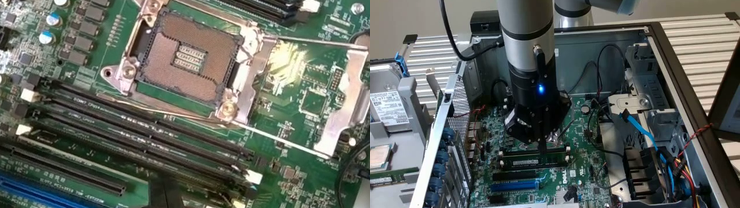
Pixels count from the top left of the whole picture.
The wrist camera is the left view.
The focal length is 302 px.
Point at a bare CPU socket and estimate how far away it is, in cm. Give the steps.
Pixel: (191, 53)
Edge pixels: (149, 43), (230, 71)
Apparent span = sqrt((230 - 149)**2 + (71 - 43)**2) = 86 px
Physical span ~ 5.7 cm
Depth = focal length * physical span / apparent span = 302 * 5.7 / 86 = 20.0 cm
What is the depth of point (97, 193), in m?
0.200
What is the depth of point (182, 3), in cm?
20.3
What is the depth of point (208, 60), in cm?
20.2
